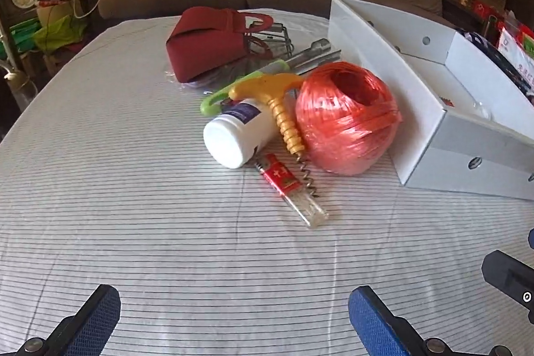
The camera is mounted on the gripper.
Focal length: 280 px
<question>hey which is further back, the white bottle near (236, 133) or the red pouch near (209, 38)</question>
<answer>The red pouch</answer>
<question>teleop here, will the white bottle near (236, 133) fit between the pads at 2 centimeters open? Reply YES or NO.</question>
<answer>NO</answer>
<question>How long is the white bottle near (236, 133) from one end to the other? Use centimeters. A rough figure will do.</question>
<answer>7 centimeters</answer>
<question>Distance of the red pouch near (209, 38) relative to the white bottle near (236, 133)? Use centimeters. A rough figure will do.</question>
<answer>14 centimeters</answer>
